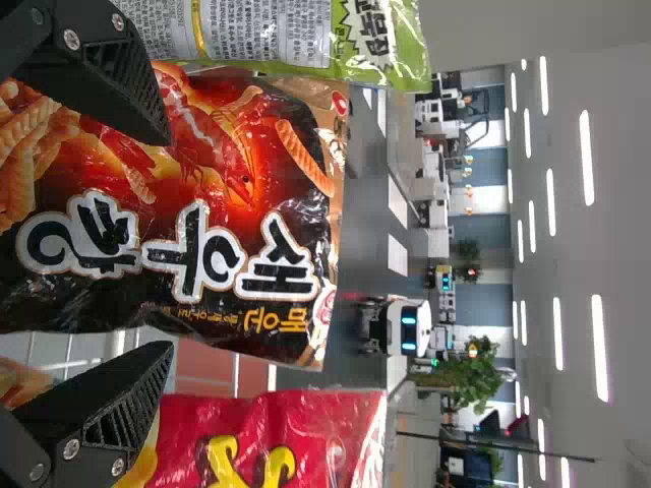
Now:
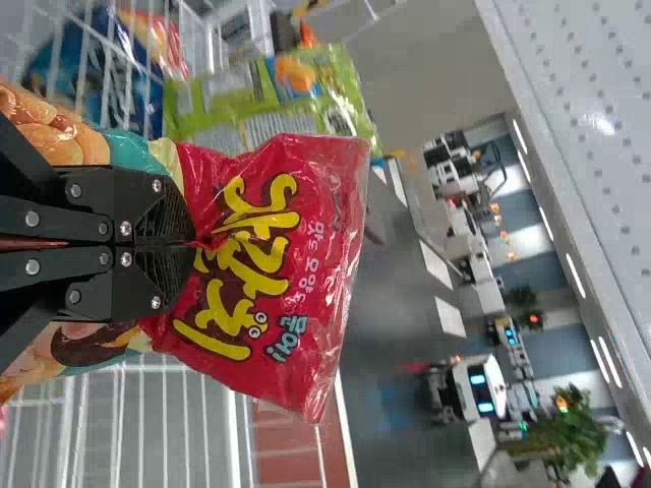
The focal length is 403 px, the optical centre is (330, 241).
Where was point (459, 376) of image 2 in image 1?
[392, 314]
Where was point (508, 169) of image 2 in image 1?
[491, 123]
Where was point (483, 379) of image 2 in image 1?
[413, 321]
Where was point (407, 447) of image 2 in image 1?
[328, 369]
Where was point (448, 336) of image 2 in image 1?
[391, 272]
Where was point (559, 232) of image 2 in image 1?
[519, 196]
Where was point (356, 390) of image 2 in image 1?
hidden
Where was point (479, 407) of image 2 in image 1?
[403, 345]
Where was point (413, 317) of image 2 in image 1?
[364, 249]
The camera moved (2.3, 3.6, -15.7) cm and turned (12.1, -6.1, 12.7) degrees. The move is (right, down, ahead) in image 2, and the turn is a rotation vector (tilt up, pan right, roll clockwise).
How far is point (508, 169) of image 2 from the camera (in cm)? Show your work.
Match in image 1: (491, 123)
Lens distortion: small
With the camera's turn undone = (491, 123) rotated by (-12.1, 6.1, -12.7) degrees = (513, 171)
Disparity in x = 513 - 508 = 5 px, too small to triangulate
Depth ≈ 797.6 cm
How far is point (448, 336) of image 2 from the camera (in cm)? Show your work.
Match in image 1: (391, 272)
Lens distortion: small
With the camera's turn undone = (391, 272) rotated by (-12.1, 6.1, -12.7) degrees = (454, 341)
Disparity in x = 454 - 448 = 6 px, too small to triangulate
Depth ≈ 559.2 cm
